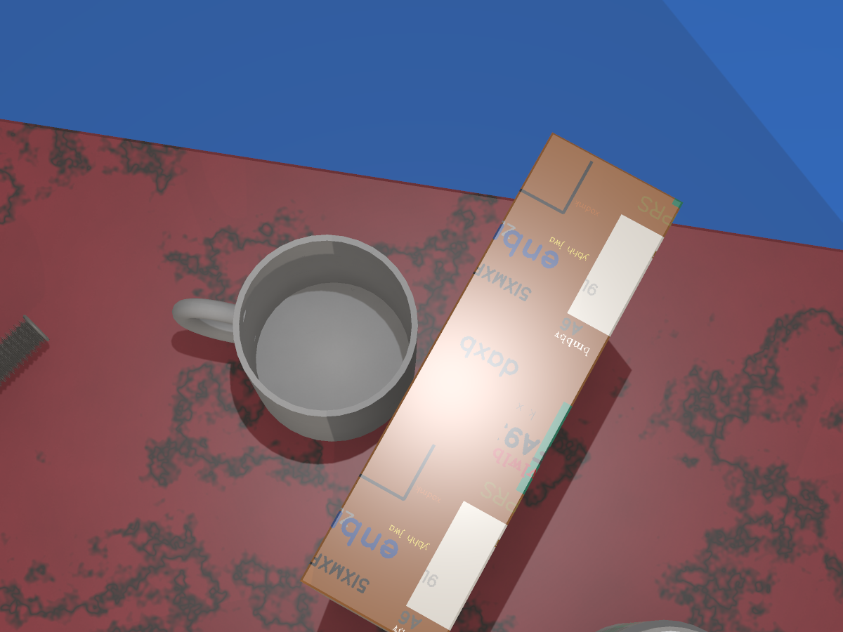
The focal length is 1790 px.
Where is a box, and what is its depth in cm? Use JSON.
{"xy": [492, 392], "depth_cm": 67.7}
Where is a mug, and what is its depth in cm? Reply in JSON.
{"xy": [319, 335], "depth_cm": 96.9}
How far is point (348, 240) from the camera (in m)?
0.873
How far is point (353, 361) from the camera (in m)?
0.966
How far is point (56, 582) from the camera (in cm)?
94.7
